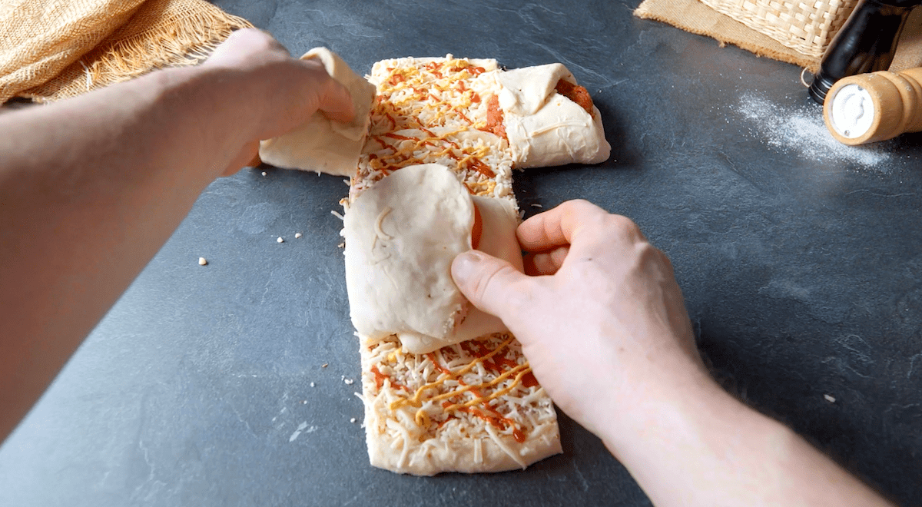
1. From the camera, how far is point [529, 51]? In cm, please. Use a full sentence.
From the viewpoint of this photo, point [529, 51] is 76.9 cm away.
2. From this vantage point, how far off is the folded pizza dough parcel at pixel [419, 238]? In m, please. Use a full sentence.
Along the camera's viewing axis, the folded pizza dough parcel at pixel [419, 238] is 0.516 m out.
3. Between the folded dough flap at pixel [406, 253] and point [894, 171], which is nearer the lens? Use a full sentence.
Weighing point [894, 171] against the folded dough flap at pixel [406, 253] for camera distance, the nearer is the folded dough flap at pixel [406, 253].
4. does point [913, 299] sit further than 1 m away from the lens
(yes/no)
no
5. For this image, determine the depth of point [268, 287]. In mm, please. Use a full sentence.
The z-distance from the camera to point [268, 287] is 597 mm.
